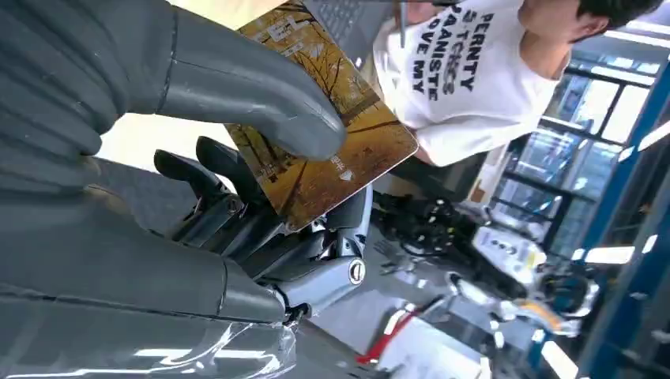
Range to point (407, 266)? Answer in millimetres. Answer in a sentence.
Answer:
The distance from the camera to point (407, 266) is 2034 mm.
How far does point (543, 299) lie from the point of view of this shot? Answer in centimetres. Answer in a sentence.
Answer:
The depth of point (543, 299) is 176.1 cm.
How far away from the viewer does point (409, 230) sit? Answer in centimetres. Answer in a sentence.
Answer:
The z-distance from the camera to point (409, 230) is 210.7 cm.
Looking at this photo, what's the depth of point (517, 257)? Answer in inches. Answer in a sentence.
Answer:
The range from the camera to point (517, 257) is 71.0 in.
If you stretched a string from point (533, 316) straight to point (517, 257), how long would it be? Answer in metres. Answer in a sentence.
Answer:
The distance from point (533, 316) to point (517, 257) is 0.300 m.
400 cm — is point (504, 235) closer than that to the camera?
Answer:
yes
